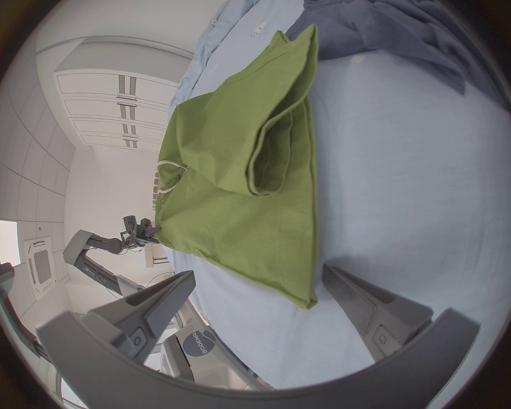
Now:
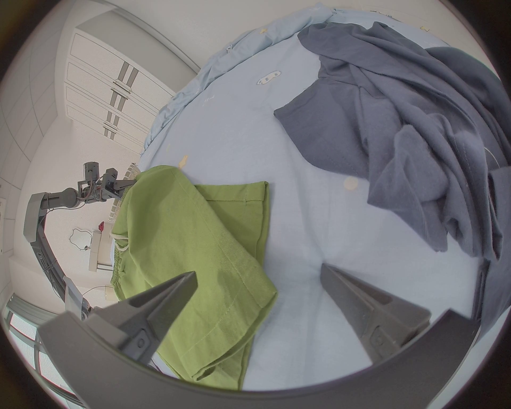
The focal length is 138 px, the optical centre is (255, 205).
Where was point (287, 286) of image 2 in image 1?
[329, 163]
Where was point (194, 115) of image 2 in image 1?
[205, 88]
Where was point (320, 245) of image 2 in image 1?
[350, 111]
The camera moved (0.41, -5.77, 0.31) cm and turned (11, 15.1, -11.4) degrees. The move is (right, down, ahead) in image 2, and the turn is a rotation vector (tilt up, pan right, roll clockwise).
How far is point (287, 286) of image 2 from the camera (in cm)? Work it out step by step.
Match in image 1: (329, 163)
Lens distortion: too large to triangulate
Depth by eye ≈ 8.5 cm
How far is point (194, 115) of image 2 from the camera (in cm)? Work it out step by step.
Match in image 1: (205, 88)
Lens distortion: too large to triangulate
Depth by eye ≈ 35.4 cm
